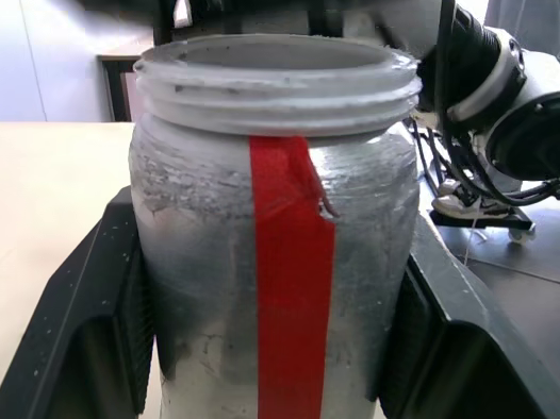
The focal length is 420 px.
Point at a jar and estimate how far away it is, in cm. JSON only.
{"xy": [219, 94], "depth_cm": 5.5}
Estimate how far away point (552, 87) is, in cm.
25.4
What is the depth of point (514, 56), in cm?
25.2
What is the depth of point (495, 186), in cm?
30.8
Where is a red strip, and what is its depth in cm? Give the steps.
Position in the image: (296, 238)
Endpoints: (256, 279), (331, 276)
Apparent span = sqrt((331 - 256)**2 + (279 - 276)**2) = 75 px
Actual span ~ 1.0 cm
Distance from the camera = focal length * actual span / apparent span = 420 * 1.0 / 75 = 5.6 cm
